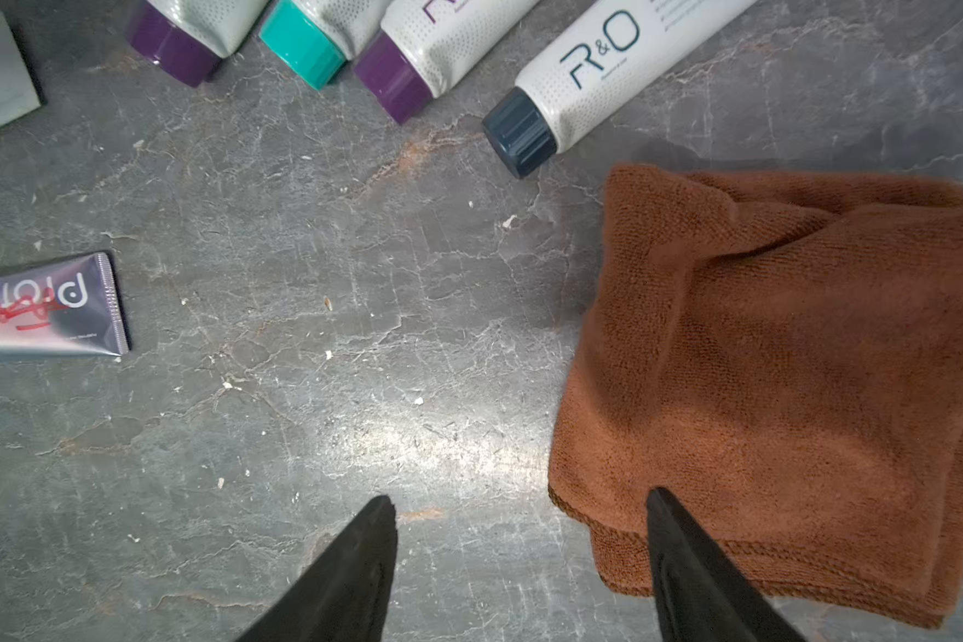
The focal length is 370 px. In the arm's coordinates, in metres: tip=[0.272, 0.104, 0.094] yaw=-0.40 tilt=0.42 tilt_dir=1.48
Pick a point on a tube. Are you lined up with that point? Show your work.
Tube: pixel (626, 39)
Spot straight below the gripper: (543, 421)
Error right in the image ≈ 0.030 m
Error up in the image ≈ 0.143 m
Image right, in the arm's axes = (cos(yaw), sin(yaw)) = (cos(-0.40), sin(-0.40)) = (0.921, -0.389)
Image up, in the arm's axes = (-sin(yaw), cos(yaw)) = (0.389, 0.921)
Move = error right · image right + error up · image up = 0.030 · (0.921, -0.389) + 0.143 · (0.389, 0.921) = (0.083, 0.120) m
Goal = tip + move = (0.272, 0.104) + (0.083, 0.120) = (0.355, 0.224) m
Distance to move = √(0.083² + 0.120²) = 0.146 m
Lined up (within 0.02 m)? 0.146 ≥ 0.02, so no
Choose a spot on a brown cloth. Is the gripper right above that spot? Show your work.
Brown cloth: pixel (812, 318)
Spot straight below the gripper: (543, 421)
Error right in the image ≈ 0.098 m
Error up in the image ≈ 0.050 m
Image right, in the arm's axes = (cos(yaw), sin(yaw)) = (cos(-0.40), sin(-0.40)) = (0.921, -0.389)
Image up, in the arm's axes = (-sin(yaw), cos(yaw)) = (0.389, 0.921)
Move = error right · image right + error up · image up = 0.098 · (0.921, -0.389) + 0.050 · (0.389, 0.921) = (0.110, 0.008) m
Goal = tip + move = (0.272, 0.104) + (0.110, 0.008) = (0.382, 0.112) m
Distance to move = √(0.110² + 0.008²) = 0.110 m
Lined up (within 0.02 m)? 0.110 ≥ 0.02, so no
